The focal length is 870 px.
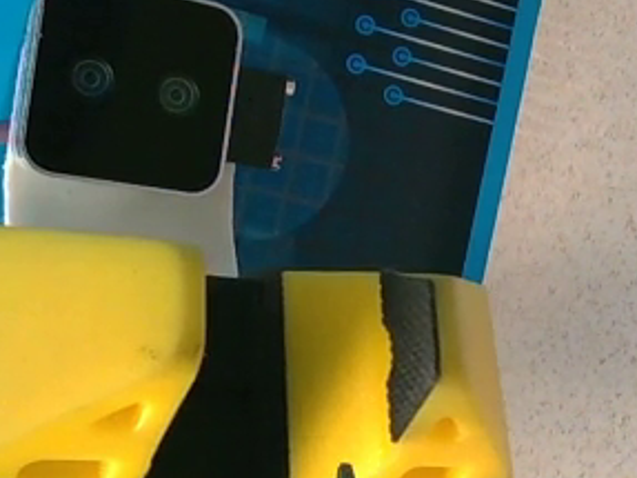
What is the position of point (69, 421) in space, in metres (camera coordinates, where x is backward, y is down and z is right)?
(-0.098, 0.020, -0.027)

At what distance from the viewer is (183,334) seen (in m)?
0.10

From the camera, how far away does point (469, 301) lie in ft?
0.39

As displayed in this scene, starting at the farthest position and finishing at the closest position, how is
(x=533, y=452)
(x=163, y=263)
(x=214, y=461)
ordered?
(x=533, y=452), (x=214, y=461), (x=163, y=263)

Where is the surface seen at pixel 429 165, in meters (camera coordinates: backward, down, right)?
(-0.782, -0.066, 0.101)

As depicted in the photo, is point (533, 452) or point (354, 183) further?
point (354, 183)

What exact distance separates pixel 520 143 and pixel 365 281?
0.58 metres

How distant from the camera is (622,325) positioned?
47.2 cm

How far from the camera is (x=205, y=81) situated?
19.0 centimetres

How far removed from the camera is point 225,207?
19.3cm

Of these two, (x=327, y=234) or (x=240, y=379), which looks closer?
(x=240, y=379)

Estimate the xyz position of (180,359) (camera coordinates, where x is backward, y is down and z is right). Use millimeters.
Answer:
(-96, 13, -15)

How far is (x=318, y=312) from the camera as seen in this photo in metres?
0.15

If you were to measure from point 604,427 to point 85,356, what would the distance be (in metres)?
0.42

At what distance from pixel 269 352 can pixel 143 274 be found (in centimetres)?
7.5

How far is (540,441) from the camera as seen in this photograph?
536mm

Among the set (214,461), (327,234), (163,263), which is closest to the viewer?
(163,263)

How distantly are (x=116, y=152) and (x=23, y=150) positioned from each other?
18mm

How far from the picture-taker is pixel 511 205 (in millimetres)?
677

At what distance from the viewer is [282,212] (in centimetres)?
75.7

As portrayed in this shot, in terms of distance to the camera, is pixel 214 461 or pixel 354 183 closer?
pixel 214 461

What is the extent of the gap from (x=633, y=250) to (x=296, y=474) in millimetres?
375

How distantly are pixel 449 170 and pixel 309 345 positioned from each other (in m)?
0.65
